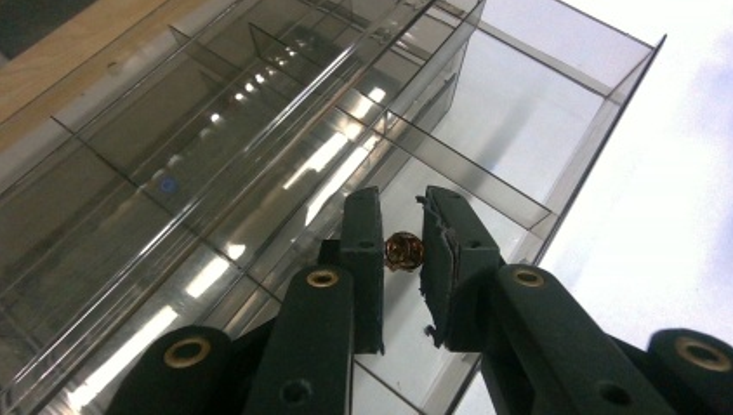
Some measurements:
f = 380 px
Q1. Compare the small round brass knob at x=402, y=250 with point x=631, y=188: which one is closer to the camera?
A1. small round brass knob at x=402, y=250

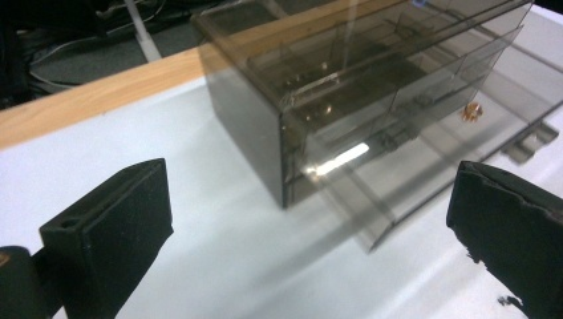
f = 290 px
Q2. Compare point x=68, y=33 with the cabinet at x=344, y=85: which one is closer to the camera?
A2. cabinet at x=344, y=85

